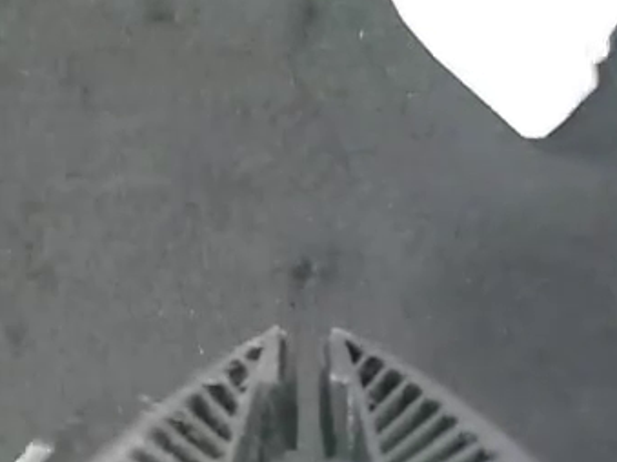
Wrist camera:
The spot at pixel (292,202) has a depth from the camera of 0.195 m.
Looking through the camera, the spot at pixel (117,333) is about 0.192 m away.
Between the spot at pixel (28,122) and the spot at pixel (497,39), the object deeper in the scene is the spot at pixel (28,122).
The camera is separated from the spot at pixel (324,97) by 0.203 m.
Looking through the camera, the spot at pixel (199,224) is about 0.197 m away.
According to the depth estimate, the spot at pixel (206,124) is 0.206 m from the camera.
